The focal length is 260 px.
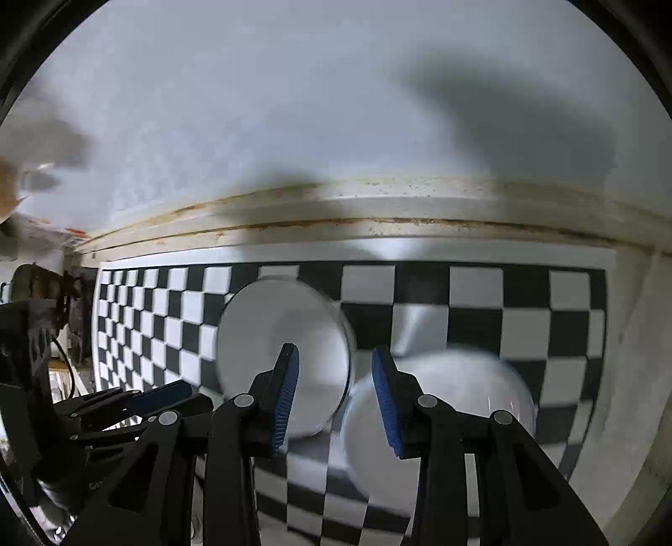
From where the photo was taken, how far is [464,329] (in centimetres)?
16.8

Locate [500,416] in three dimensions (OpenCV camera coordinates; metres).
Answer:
(0.054, 0.043, 0.064)

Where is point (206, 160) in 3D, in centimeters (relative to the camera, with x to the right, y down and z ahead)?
(-9.3, -9.0, 15.8)

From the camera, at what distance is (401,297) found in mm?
189

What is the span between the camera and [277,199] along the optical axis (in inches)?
7.77

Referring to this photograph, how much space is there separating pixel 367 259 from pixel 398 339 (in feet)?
0.215

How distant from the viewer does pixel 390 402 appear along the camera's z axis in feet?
0.263

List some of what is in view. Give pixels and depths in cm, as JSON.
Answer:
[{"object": "pale wall", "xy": [336, 105], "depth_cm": 10.5}]

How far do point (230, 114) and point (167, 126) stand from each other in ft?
0.161

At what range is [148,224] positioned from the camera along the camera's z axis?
0.933 ft

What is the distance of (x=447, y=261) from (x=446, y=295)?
25mm

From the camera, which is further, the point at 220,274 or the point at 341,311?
the point at 220,274

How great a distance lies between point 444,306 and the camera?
175 mm

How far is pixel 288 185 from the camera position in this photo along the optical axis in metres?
0.188

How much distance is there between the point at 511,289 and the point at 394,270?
0.091 metres

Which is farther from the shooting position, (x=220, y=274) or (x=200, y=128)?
(x=220, y=274)

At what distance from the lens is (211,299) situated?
0.875 feet
